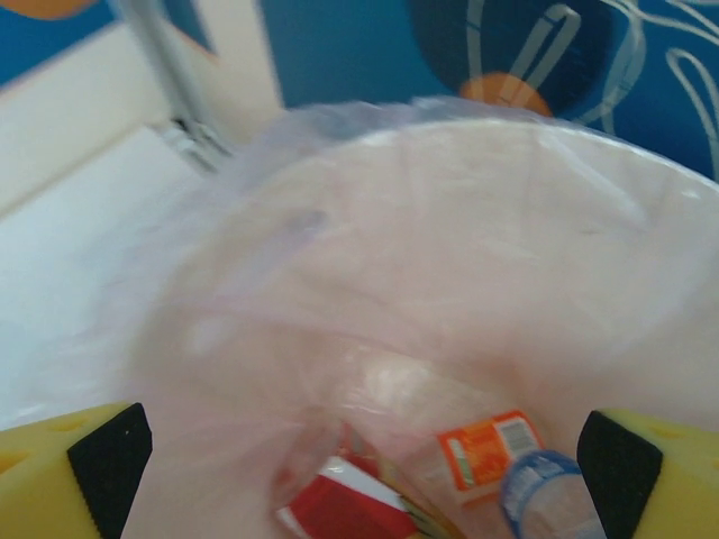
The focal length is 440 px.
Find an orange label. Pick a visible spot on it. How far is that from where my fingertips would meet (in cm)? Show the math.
Where the fingertips would meet: pixel (363, 427), depth: about 9.4 cm
Orange label: pixel (480, 449), depth: about 34.4 cm
Forward = object depth - fingertip depth = 34.4 - 9.4 = 25.0 cm
Right of the fingertips: about 9.5 cm
Down from the fingertips: about 10.8 cm
Total distance = sqrt(forward^2 + right^2 + down^2) = sqrt(25.0^2 + 9.5^2 + 10.8^2) = 28.8 cm
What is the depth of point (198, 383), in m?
0.187
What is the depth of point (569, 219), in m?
0.206
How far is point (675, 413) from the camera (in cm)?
21.4
